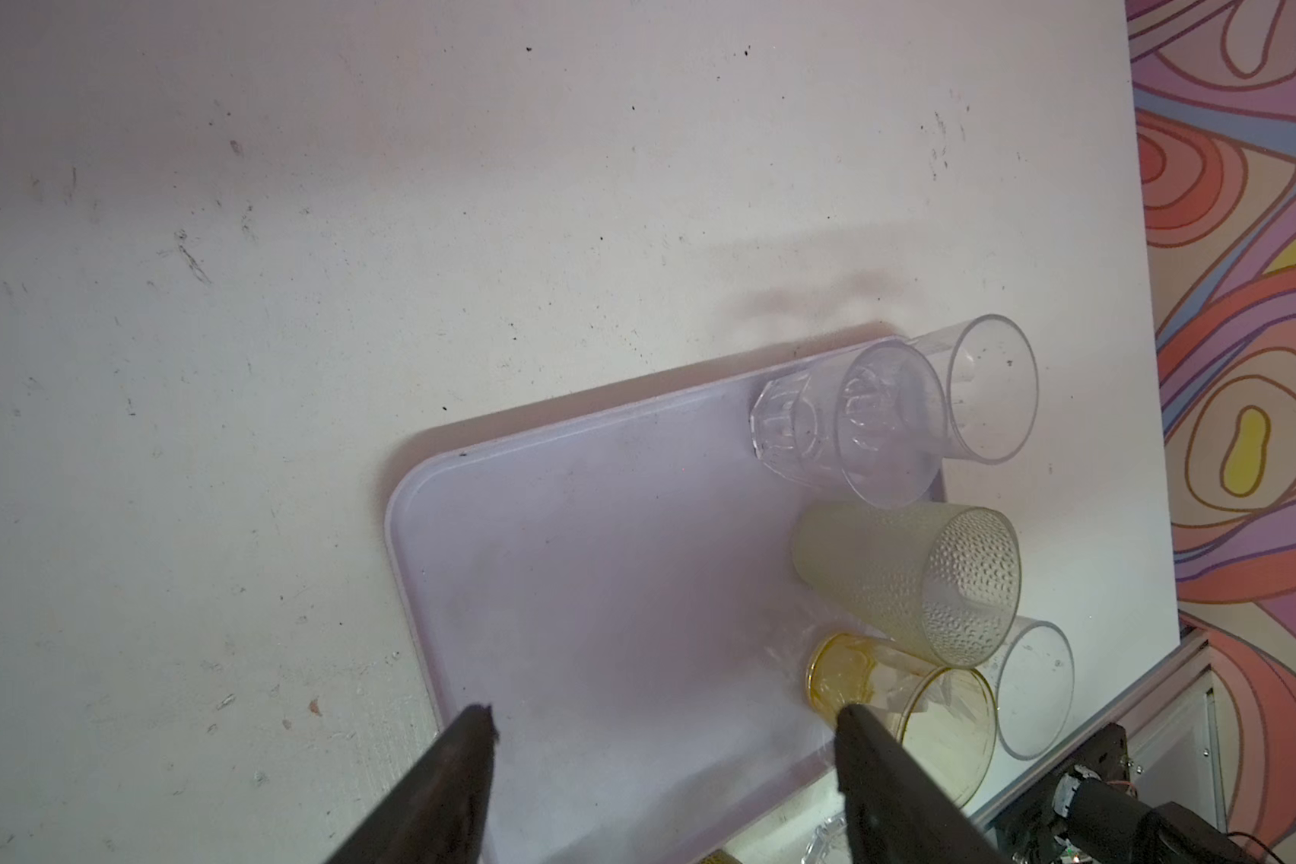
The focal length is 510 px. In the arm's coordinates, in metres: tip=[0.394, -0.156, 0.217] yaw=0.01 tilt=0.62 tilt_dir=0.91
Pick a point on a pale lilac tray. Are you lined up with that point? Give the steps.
Pale lilac tray: at (611, 606)
Where the gripper would land, going straight down: (506, 555)
Gap right in the picture ≈ 0.060 m
Gap up in the picture ≈ -0.034 m
Picture right, in the arm's axes = (cos(yaw), sin(yaw)) = (cos(0.01), sin(0.01)) = (1.000, 0.010)
Picture up, in the arm's axes = (-sin(yaw), cos(yaw)) = (-0.010, 1.000)
Move = gap right · picture right + gap up · picture up = 0.060 · (1.000, 0.010) + (-0.034) · (-0.010, 1.000) = (0.060, -0.033) m
Target = tip + move = (0.394, -0.156) + (0.060, -0.033) = (0.454, -0.189) m
Length of the move = √(0.060² + (-0.033)²) = 0.068 m
Lined up (within 0.02 m)? 0.068 ≥ 0.02, so no
